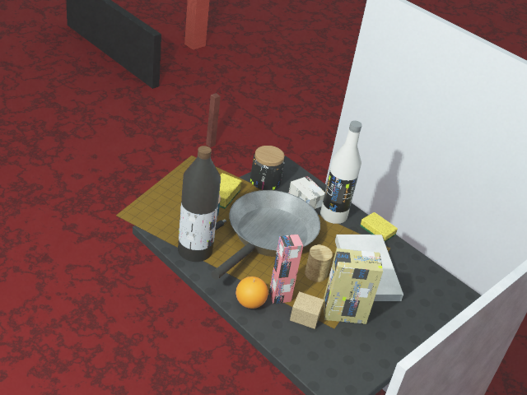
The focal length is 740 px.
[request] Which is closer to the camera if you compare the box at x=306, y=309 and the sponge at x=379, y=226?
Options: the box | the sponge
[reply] the box
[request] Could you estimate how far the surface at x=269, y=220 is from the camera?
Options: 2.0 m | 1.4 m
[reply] 2.0 m
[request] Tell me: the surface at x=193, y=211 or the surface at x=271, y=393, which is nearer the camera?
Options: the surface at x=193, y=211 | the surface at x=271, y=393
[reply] the surface at x=193, y=211
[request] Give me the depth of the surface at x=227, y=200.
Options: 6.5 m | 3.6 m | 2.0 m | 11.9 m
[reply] 2.0 m
